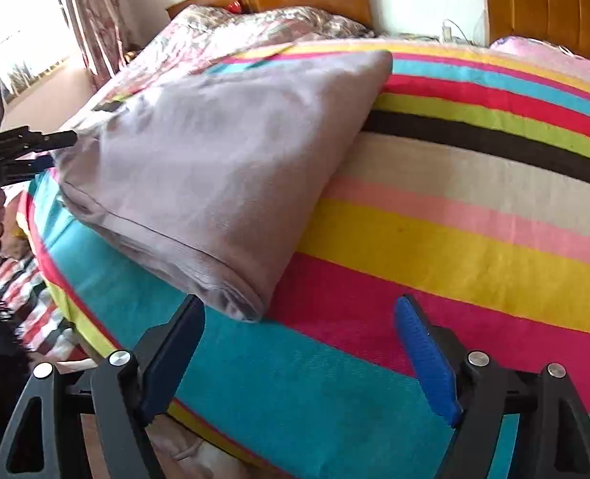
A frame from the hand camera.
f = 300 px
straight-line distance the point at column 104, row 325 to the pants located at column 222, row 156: 14.4 cm
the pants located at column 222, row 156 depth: 17.7 cm
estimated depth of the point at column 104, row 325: 17.0 cm
